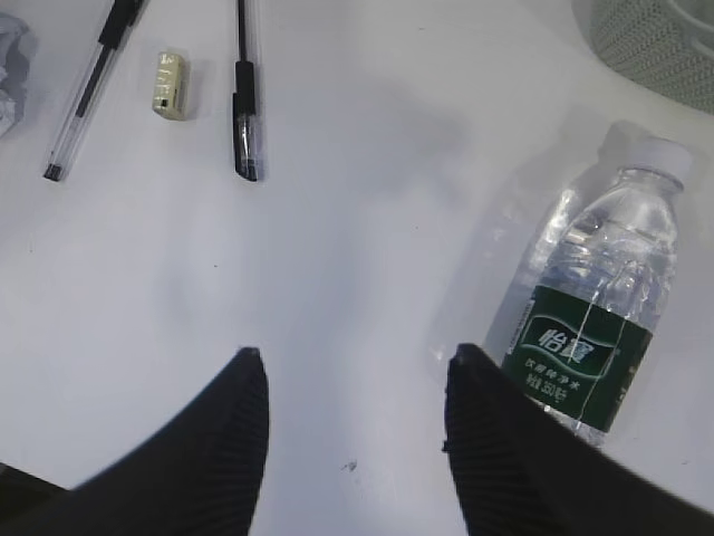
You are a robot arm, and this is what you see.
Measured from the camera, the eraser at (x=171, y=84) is 0.298 metres away.
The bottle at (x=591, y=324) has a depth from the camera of 0.262 metres.
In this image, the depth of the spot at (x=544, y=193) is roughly 0.321 metres.
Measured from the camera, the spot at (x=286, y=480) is 0.315 metres away.
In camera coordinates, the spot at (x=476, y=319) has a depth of 0.319 metres.
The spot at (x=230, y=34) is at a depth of 0.322 metres.
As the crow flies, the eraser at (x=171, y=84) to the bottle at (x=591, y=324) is 0.249 metres.
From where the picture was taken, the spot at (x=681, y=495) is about 0.317 metres away.
